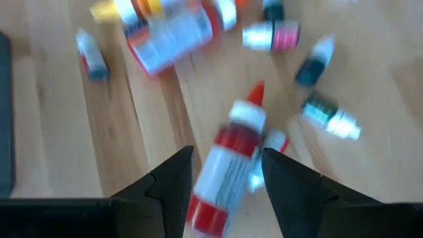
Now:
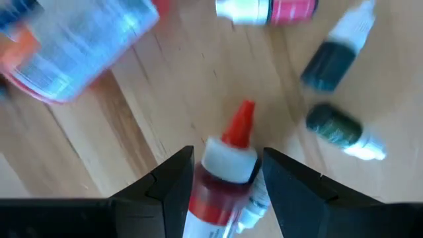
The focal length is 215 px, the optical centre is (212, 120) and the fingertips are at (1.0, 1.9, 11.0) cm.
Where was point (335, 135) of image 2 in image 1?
[319, 110]
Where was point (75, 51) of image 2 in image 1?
[166, 41]
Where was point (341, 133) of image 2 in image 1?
[322, 108]
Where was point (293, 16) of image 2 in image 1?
[285, 44]
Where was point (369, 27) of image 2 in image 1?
[331, 51]
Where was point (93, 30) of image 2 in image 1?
[178, 33]
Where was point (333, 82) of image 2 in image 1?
[313, 77]
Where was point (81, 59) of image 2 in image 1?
[168, 46]
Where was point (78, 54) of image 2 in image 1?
[167, 43]
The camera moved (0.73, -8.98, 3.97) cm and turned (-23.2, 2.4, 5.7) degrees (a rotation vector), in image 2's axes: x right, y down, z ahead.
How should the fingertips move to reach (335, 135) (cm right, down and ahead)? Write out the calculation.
Same point in image 1: (319, 110)
Lens distortion: small
With the camera's turn undone = (319, 110) rotated by (23.2, -2.4, -5.7) degrees = (314, 5)
Shift in y = 5 − 135 = -130 px
Pixels from centre = 5 − 120 = -115 px
Depth = (focal length × move down − pixels from centre × move ahead) ÷ shift = (215 × (-8.98) − (-115) × 3.97) ÷ (-130) = (-1930.7 − (-456.55)) ÷ (-130) = -1474.15 ÷ (-130) = 11.3 cm
Right of the camera = (x − centre x) × depth ÷ focal length = (335 − 212) × 11.3 ÷ 215 = 6.5 cm
Down from the camera = (y − centre y) × depth ÷ focal length = (135 − 120) × 11.3 ÷ 215 = 0.8 cm
Offset = (right, down, depth) − fingertips = (6.5, 0.8, 11.3) − (1.0, 1.9, 11.0) = (5.5, -1.1, 0.3) cm
If I closed now, would that point be between the fingertips? no
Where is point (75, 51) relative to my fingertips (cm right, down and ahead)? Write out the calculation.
Same point in image 1: (166, 41)
Lens distortion: small
With the camera's turn undone = (166, 41) rotated by (23.2, -2.4, -5.7) degrees = (127, -77)
Shift in y = -77 − 51 = -128 px
Pixels from centre = -77 − 120 = -197 px
Depth = (focal length × move down − pixels from centre × move ahead) ÷ shift = (215 × (-8.98) − (-197) × 3.97) ÷ (-128) = (-1930.7 − (-782.09)) ÷ (-128) = -1148.61 ÷ (-128) = 9.0 cm
Right of the camera = (x − centre x) × depth ÷ focal length = (75 − 212) × 9.0 ÷ 215 = -5.7 cm
Down from the camera = (y − centre y) × depth ÷ focal length = (51 − 120) × 9.0 ÷ 215 = -2.9 cm
Offset = (right, down, depth) − fingertips = (-5.7, -2.9, 9.0) − (1.0, 1.9, 11.0) = (-6.7, -4.8, -2.0) cm
If I closed now, would that point be between the fingertips? no
